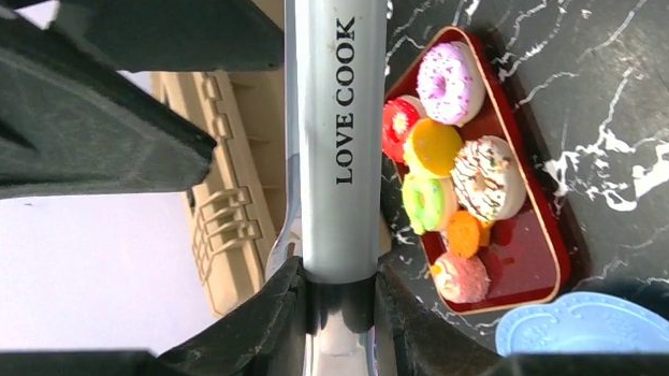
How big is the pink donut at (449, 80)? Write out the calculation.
Real size ~ 6.6 cm
Edges: (451, 42), (451, 124)
Size in pixels = 124 - 42 = 82 px
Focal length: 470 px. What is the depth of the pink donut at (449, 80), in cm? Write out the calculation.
Depth = focal length * real size / size in pixels = 470 * 6.6 / 82 = 37.8 cm
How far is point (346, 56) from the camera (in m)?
0.105
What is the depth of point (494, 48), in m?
0.376
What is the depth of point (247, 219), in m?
0.495
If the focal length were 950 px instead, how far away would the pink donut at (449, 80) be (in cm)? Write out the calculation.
Depth = focal length * real size / size in pixels = 950 * 6.6 / 82 = 76.5 cm
